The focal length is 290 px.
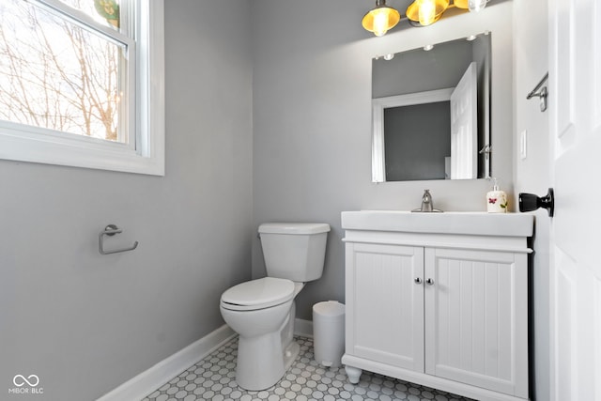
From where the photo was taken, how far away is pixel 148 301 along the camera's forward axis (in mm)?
1409

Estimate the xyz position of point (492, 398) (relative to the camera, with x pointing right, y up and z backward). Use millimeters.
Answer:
(768, -793, -1163)

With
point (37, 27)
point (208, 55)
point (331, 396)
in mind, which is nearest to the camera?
point (37, 27)

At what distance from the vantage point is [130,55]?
1.40 meters

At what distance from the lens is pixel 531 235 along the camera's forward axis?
1.13 meters

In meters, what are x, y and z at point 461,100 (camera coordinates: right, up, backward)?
(0.87, 0.55, -1.58)

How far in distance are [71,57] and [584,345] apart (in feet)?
5.79

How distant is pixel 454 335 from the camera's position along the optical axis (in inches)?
48.5

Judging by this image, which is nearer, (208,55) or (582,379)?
(582,379)

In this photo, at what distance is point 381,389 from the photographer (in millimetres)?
1408

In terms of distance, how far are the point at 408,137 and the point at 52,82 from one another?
1.71 metres

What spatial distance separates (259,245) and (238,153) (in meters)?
0.68

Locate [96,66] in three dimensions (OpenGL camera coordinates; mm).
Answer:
(-912, 600, -1299)

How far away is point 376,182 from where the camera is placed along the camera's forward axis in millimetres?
1769

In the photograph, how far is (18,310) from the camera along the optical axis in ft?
3.21

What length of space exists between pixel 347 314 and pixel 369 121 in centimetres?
112

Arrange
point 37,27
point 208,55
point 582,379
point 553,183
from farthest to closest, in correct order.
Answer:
point 208,55, point 37,27, point 553,183, point 582,379

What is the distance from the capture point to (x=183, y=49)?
1606 mm

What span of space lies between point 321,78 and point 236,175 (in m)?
0.86

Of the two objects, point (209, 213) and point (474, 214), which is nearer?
point (474, 214)

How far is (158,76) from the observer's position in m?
1.45

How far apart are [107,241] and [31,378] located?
20.1 inches

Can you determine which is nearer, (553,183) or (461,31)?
(553,183)
